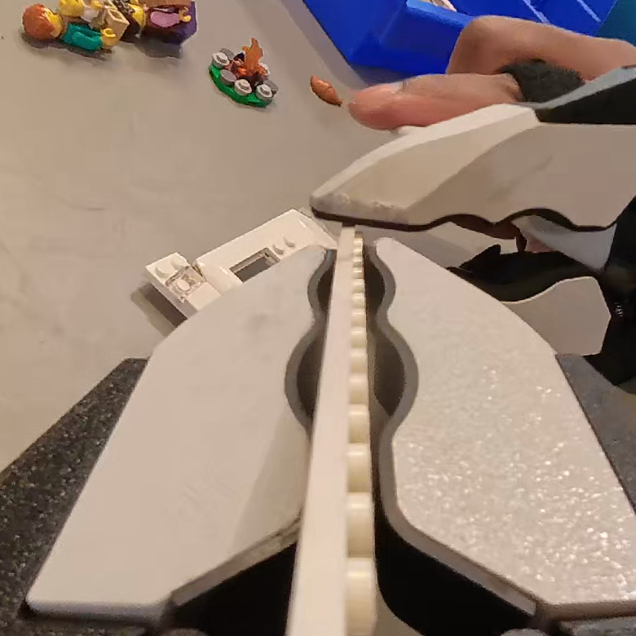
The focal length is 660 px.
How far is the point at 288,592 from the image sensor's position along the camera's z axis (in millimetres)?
72

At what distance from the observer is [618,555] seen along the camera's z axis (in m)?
0.067

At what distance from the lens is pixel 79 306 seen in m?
0.196

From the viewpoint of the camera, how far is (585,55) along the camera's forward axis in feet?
0.657

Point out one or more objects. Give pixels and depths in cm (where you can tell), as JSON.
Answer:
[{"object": "campfire", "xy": [244, 83], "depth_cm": 29.8}, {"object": "long white studded plate", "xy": [337, 576], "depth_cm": 4.5}, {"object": "flat white brick assembly", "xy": [235, 267]}]

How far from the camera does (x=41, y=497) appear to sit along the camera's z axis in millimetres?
77
